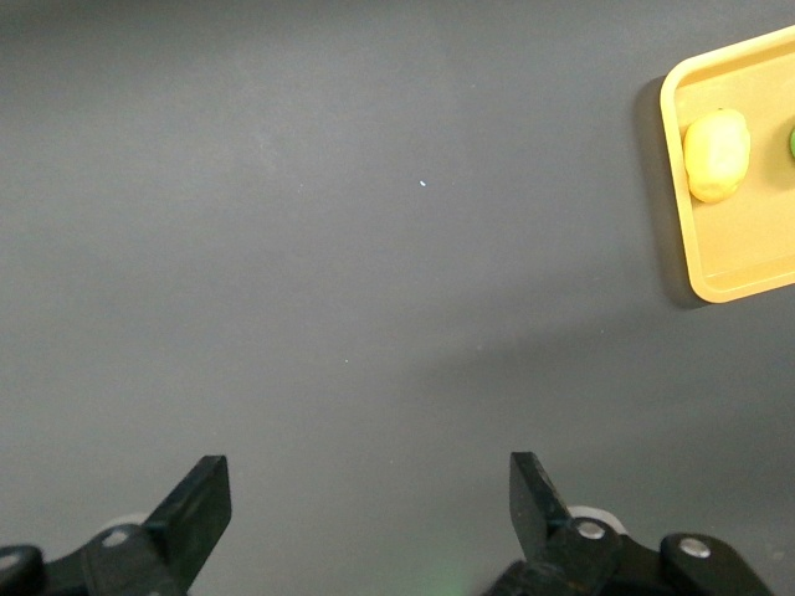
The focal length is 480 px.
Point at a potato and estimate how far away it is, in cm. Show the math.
Pixel: (717, 153)
Edge pixels: (717, 109), (717, 201)
Apparent span = 201 - 109 = 92 px
True span ≈ 9.2 cm
Distance = focal length × true span / apparent span = 480 × 9.2 / 92 = 48.0 cm
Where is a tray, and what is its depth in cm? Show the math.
Pixel: (733, 255)
Edge pixels: (726, 47), (726, 302)
Apparent span = 302 - 47 = 255 px
True span ≈ 26.7 cm
Distance = focal length × true span / apparent span = 480 × 26.7 / 255 = 50.3 cm
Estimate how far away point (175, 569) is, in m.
0.120
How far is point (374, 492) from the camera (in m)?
0.622
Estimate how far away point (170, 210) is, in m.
0.544
